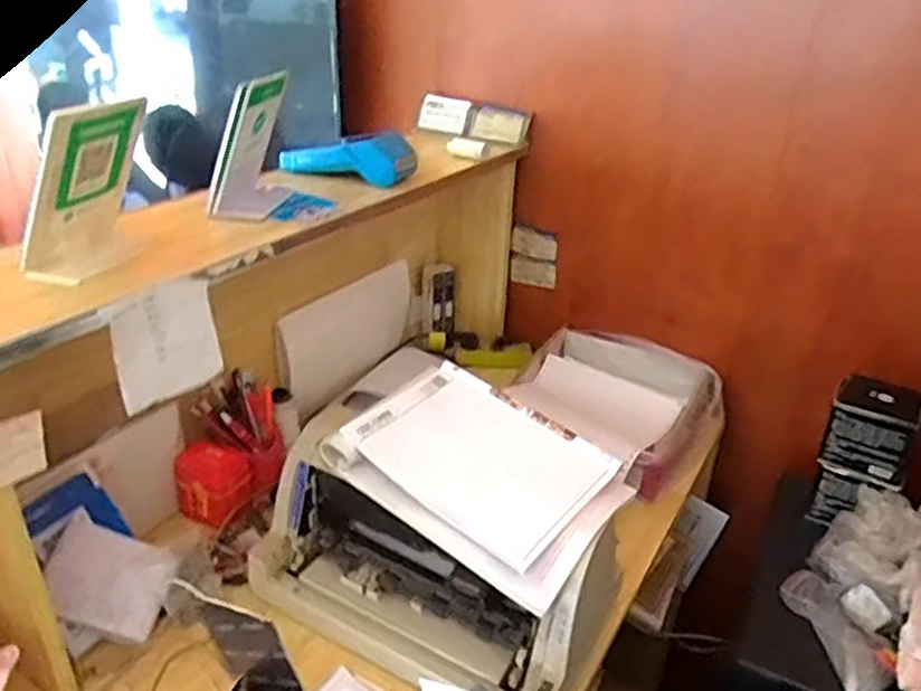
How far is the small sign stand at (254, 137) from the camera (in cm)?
84.9
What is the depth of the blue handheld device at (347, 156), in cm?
99.9
